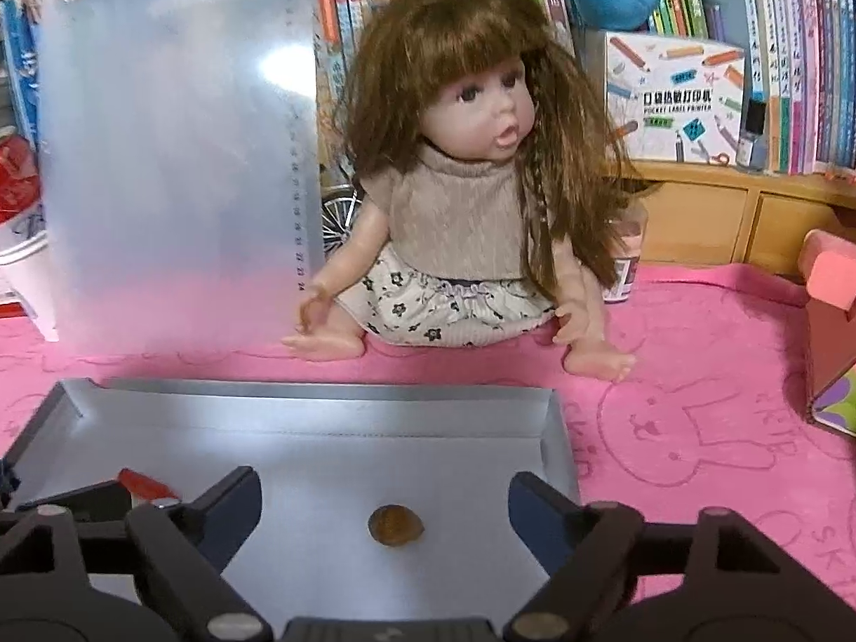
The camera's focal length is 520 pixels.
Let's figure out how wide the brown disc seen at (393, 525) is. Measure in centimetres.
Just about 2.5 centimetres.
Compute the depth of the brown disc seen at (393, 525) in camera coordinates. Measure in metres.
0.225 metres.
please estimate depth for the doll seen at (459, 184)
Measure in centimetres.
I'd say 29.5 centimetres.
